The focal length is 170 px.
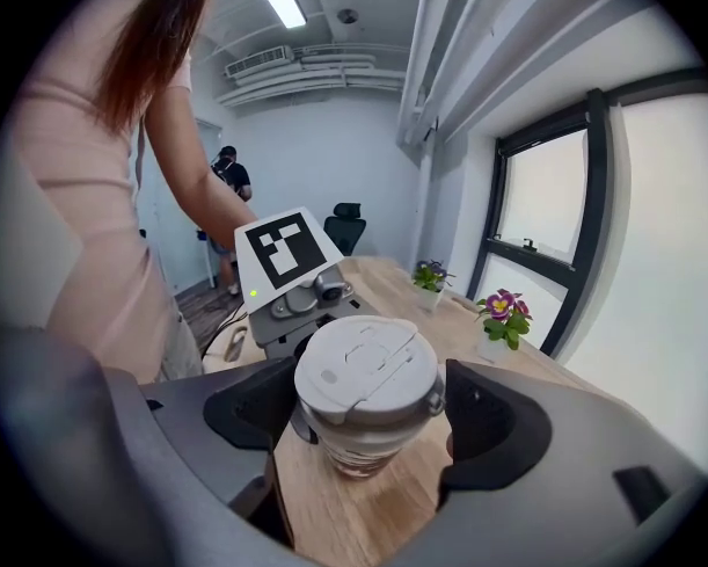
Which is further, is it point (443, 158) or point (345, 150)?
point (345, 150)

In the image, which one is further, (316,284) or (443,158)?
(443,158)

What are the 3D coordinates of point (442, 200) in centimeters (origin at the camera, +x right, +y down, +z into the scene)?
(94.6, -90.6, 163.7)

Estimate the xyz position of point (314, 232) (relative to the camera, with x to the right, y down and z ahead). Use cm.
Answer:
(-3.5, -4.5, 14.9)

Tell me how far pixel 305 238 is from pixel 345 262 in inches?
32.65

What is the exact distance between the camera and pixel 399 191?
7.247 feet

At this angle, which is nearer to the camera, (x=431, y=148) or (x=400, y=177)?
(x=431, y=148)

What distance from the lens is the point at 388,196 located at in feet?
7.39

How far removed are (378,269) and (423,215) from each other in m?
1.39

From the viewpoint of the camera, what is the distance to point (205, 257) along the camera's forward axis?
2.18m

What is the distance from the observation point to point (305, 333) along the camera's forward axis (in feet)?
0.47

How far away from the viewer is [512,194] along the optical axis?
3.004ft

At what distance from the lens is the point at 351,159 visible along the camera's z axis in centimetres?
212.0

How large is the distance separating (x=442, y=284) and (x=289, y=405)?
494 mm

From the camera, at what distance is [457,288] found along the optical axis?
145.4 centimetres

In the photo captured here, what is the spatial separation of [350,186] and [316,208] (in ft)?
1.93

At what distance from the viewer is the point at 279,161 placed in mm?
2223
